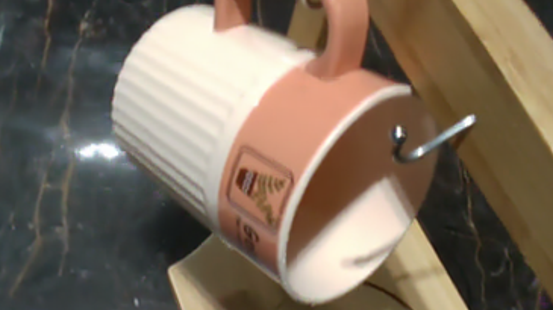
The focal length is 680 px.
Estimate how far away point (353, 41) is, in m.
0.223
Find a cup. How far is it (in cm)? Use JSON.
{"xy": [255, 120], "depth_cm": 22.9}
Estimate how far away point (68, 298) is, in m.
0.373
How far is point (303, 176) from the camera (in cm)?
21.2
